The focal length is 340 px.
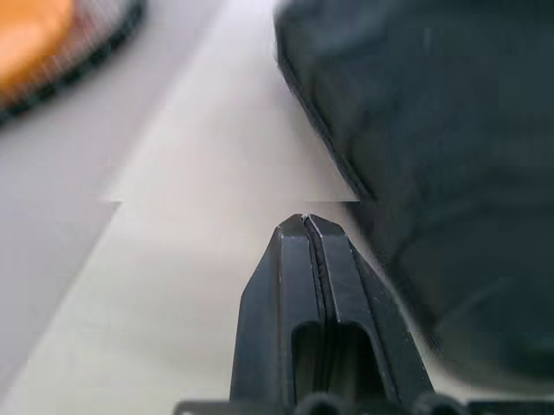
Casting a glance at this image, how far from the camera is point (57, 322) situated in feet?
0.630

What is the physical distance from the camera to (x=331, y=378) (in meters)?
0.065

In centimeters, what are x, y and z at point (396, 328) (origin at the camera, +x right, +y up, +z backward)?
(2.2, -2.2, -6.1)

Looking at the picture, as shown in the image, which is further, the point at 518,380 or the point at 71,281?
the point at 71,281

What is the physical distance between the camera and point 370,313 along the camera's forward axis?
2.42 inches

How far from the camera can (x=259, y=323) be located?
0.060 m

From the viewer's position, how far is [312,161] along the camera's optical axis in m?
0.203

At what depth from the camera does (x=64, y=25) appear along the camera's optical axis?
0.333 m

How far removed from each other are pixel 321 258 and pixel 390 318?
17 mm

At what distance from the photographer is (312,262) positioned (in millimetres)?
69

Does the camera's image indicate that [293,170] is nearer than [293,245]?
No

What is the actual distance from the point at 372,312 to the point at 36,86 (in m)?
0.360

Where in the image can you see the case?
[432,130]

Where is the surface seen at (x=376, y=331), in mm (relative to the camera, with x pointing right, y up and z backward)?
(17, -21, -59)

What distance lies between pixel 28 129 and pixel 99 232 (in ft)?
0.524

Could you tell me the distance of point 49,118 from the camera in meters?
0.297

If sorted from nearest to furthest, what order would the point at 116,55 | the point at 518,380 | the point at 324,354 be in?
1. the point at 324,354
2. the point at 518,380
3. the point at 116,55

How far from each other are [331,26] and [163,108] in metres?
0.141
